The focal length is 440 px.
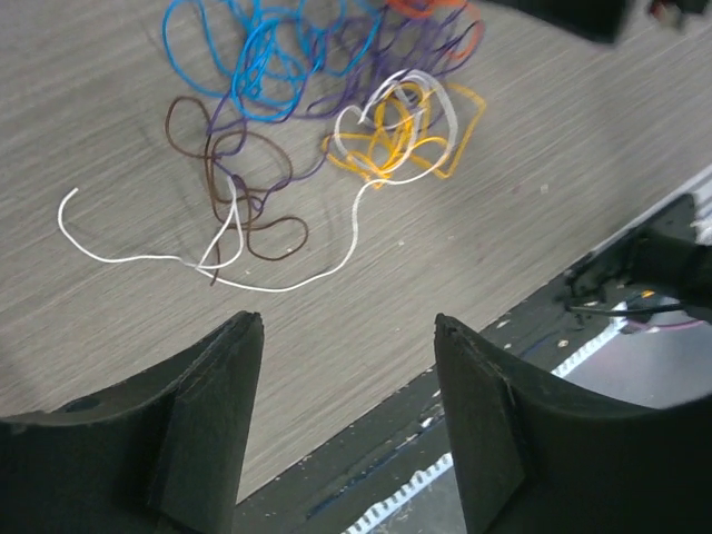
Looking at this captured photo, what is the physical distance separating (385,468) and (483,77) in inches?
14.39

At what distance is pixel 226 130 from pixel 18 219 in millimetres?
132

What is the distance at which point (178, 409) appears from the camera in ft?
0.26

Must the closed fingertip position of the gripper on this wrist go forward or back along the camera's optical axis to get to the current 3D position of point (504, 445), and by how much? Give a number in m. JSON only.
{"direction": "back", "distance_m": 0.068}

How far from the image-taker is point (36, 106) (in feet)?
0.79

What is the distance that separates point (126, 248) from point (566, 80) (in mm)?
388

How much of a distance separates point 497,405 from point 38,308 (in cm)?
29.0

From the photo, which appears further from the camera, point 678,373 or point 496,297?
point 678,373

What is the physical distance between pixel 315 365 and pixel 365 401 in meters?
0.07

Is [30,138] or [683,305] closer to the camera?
[30,138]

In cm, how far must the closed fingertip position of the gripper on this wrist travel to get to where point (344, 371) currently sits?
23.7

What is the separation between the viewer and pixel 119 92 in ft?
0.84

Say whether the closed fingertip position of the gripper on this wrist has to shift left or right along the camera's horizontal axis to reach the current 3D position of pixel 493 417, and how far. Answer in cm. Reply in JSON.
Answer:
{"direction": "right", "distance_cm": 3.1}

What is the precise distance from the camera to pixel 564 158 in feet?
1.35

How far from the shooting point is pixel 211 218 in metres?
0.30

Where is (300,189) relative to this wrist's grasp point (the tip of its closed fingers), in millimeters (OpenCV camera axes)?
(-37, -76, 168)

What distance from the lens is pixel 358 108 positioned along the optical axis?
318mm

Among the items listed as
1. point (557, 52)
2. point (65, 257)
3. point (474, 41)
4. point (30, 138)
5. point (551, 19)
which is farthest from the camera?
point (557, 52)

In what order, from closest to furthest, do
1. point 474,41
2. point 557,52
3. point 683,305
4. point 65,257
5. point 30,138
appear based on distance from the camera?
point 30,138 → point 65,257 → point 474,41 → point 557,52 → point 683,305

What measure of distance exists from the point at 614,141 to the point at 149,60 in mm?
421

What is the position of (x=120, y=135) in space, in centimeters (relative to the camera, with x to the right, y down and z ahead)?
(-14.3, -8.1, 26.1)

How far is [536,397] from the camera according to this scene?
0.08 meters

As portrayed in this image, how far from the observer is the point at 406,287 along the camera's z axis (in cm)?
37.9

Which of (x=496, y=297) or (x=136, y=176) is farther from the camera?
(x=496, y=297)

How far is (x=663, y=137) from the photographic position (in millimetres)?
462

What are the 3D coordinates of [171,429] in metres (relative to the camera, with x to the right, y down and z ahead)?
(-0.032, 0.028, 0.075)

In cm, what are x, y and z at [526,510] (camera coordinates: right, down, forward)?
(2.9, 4.1, 7.4)
